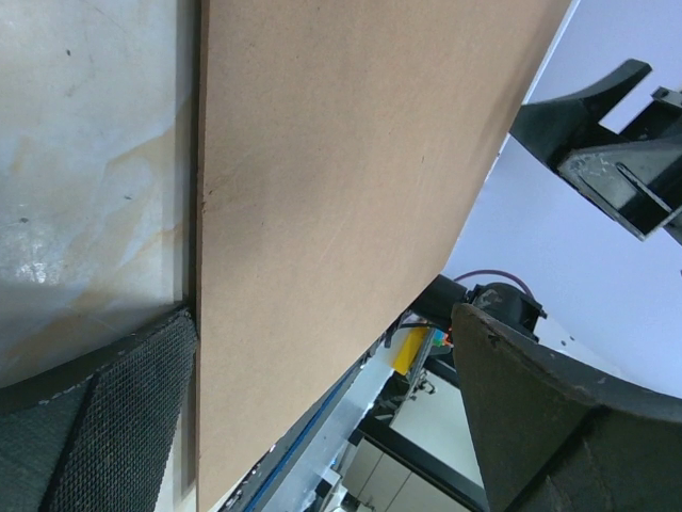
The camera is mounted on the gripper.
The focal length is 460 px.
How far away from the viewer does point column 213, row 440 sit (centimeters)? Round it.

20

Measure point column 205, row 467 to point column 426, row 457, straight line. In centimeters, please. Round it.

433

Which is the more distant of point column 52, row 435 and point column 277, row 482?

point column 277, row 482

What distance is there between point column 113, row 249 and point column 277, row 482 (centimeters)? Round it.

41

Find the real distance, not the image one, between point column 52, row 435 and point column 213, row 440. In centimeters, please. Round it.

14

